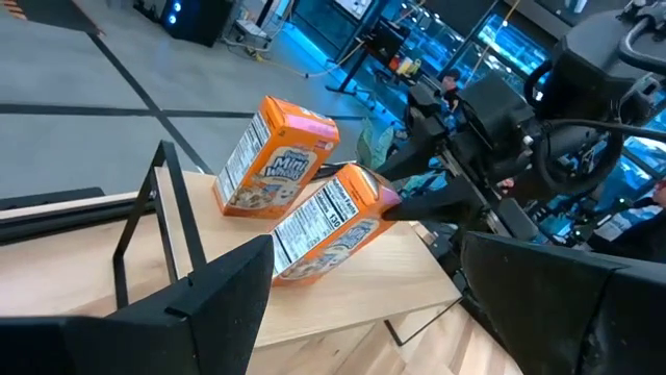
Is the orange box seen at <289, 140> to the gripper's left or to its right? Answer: left
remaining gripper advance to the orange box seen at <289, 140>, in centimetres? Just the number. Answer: 19.9
